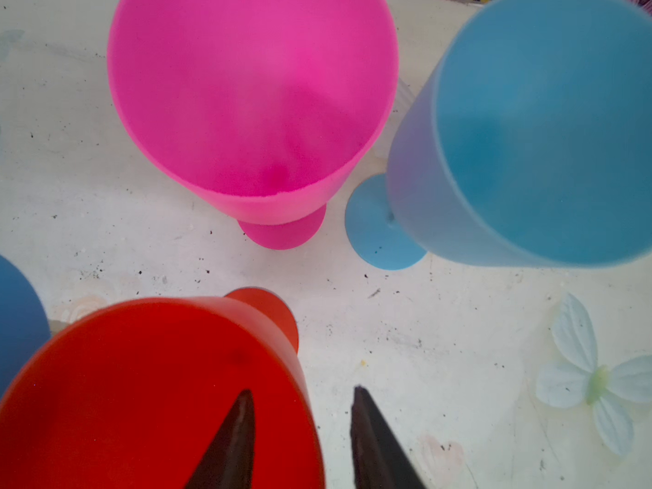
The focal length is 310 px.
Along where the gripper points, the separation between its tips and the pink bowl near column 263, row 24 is 81 millimeters.
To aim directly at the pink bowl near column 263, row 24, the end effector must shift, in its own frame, up.
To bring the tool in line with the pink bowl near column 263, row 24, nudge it left.
